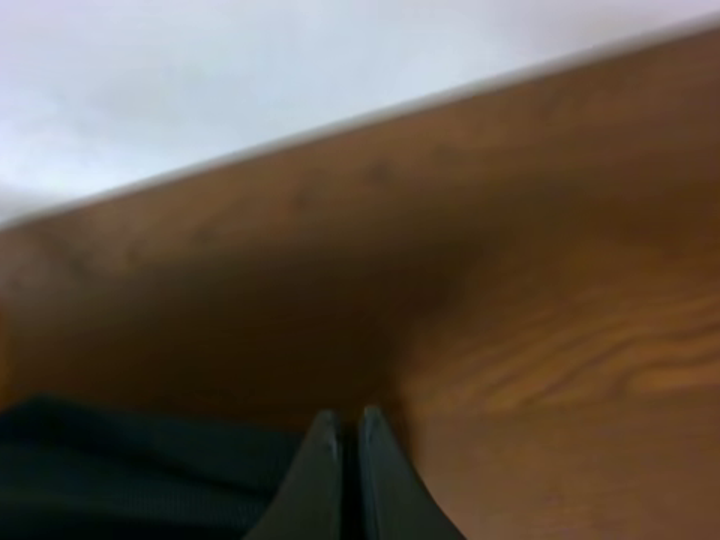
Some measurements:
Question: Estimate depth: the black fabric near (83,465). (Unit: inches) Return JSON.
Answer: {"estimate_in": 19.1}

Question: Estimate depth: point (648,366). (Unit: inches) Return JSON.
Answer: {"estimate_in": 15.1}

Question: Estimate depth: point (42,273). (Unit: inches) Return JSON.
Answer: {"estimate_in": 25.9}

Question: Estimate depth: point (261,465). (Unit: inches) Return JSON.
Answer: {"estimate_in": 17.3}

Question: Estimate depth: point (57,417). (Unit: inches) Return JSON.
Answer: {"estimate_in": 20.7}

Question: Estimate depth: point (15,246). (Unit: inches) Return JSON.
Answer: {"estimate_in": 27.6}

